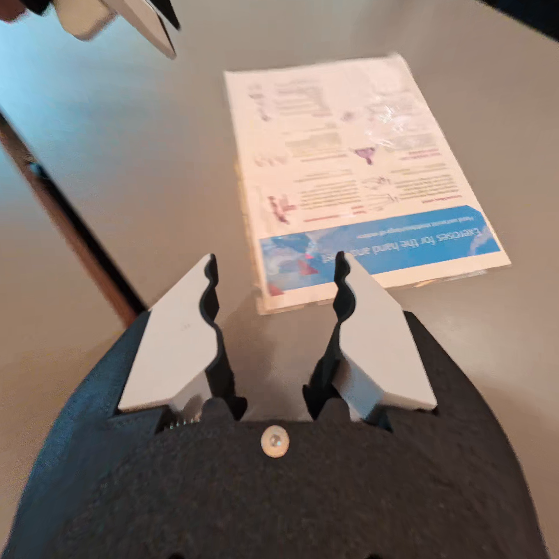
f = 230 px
600 mm: is the spot at (258,120) farther than that from the camera? True or false?
False.
100 mm: is the spot at (17,293) farther than that from the camera? True or false?
True.
100 mm: is the spot at (442,153) farther than that from the camera? True or false?
True.
100 mm: is the spot at (355,181) farther than that from the camera? True or false?
True.
70 mm: is the spot at (370,299) farther than that from the camera? True or false?
True.
70 mm: is the spot at (202,555) farther than that from the camera? True or false?
False.
Using depth, how far is the spot at (258,120) from the spot at (36,422)? Tell me briefly.
Straight line: 321 mm.
Estimate the camera's range to the spot at (36,422). Tell me briefly.
It's 162 mm away.
